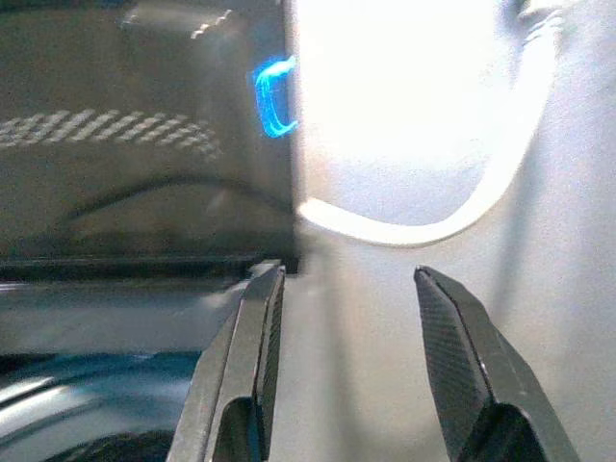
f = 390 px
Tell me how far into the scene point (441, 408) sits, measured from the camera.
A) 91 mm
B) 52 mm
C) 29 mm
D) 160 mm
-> A
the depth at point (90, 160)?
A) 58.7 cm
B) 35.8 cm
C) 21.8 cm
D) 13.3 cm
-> B
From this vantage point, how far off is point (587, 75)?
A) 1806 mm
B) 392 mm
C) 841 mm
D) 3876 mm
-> B
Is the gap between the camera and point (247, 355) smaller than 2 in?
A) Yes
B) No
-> B
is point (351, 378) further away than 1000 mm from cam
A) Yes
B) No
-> B
